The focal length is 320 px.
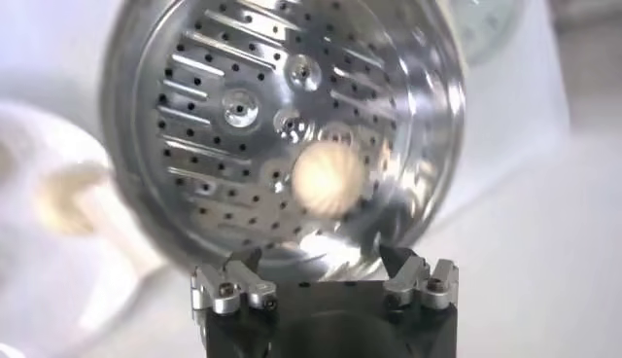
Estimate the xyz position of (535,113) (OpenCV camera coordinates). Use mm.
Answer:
(430, -137, 611)

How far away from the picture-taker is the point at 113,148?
219 mm

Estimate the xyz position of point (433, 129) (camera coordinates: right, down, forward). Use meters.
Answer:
(0.120, -0.054, 0.318)

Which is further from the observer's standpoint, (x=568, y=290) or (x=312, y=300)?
(x=568, y=290)

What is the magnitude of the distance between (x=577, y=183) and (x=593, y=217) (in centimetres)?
10.4

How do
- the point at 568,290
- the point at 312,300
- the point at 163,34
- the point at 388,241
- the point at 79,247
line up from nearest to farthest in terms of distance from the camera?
1. the point at 312,300
2. the point at 163,34
3. the point at 388,241
4. the point at 79,247
5. the point at 568,290

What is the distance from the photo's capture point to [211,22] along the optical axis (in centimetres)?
28.2

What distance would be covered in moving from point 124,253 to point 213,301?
15.1 cm

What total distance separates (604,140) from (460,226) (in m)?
0.400

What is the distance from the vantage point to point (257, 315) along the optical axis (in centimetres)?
14.2

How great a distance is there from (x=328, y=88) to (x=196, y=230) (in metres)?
0.190

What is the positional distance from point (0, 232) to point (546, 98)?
885 millimetres

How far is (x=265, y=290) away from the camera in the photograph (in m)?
0.149

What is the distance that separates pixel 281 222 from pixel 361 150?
112mm

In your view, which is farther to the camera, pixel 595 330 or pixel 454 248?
pixel 595 330

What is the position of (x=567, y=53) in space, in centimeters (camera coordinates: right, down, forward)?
(49.1, -25.2, 61.3)

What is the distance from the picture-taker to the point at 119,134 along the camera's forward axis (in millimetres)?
226

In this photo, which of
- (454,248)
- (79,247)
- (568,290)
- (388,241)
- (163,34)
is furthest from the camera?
(568,290)

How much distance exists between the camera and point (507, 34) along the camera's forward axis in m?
0.556

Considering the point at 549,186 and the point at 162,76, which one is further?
the point at 549,186

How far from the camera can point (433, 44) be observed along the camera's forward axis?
0.940ft

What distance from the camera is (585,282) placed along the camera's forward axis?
0.739 meters

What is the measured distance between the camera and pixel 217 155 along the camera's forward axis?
30.1cm
